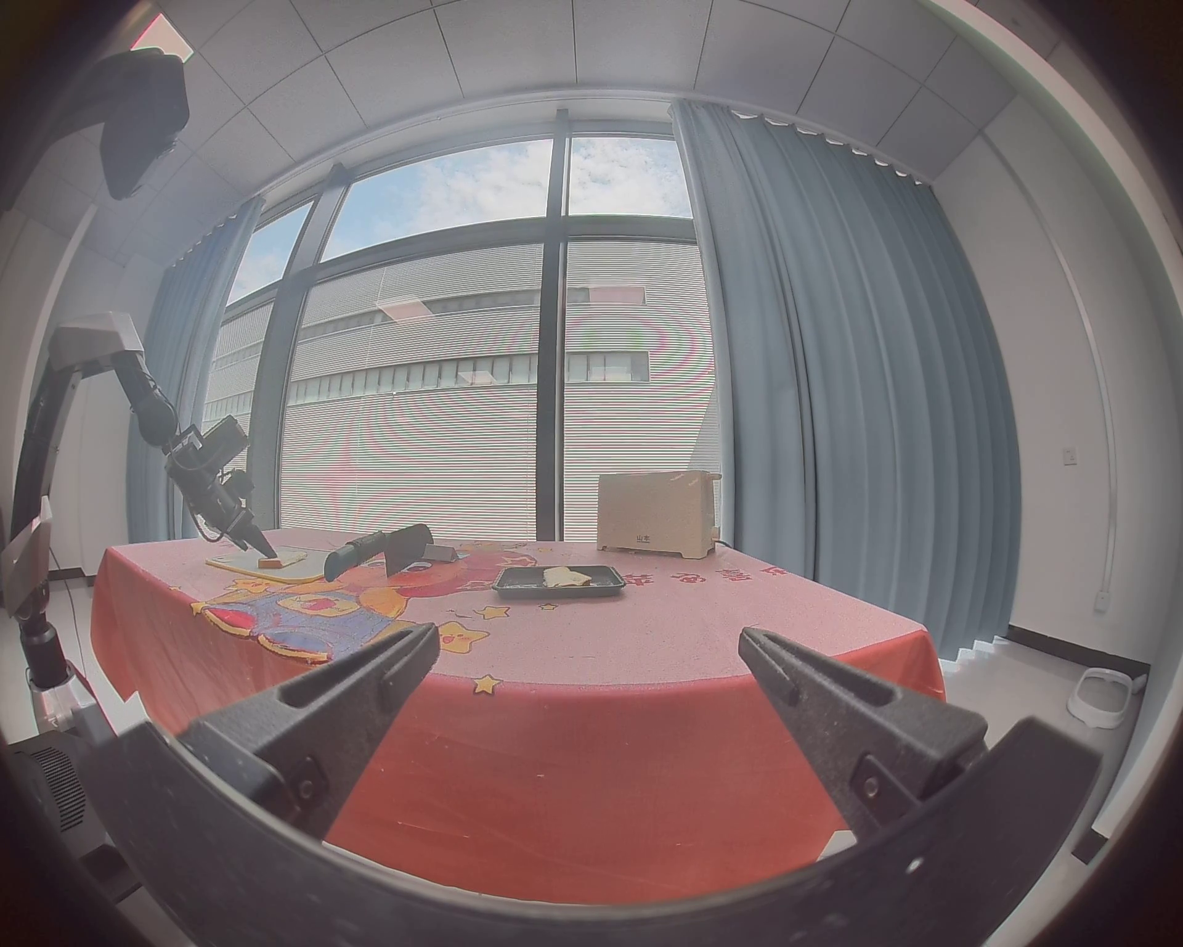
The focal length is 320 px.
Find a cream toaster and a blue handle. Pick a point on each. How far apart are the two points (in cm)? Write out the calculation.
Cream toaster: at (658, 511), depth ≈ 59.4 cm
Blue handle: at (377, 548), depth ≈ 36.3 cm
Difference across the image ≈ 40.1 cm
Depth difference = 59.4 - 36.3 = 23.1 cm
Distance = √(difference across the image² + depth difference²) = √(40.1² + 23.1²) = 46.3 cm
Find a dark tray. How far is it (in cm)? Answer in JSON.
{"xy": [519, 587], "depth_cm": 35.5}
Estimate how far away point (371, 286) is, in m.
1.204
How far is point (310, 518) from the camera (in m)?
1.191
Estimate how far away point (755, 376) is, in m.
0.873
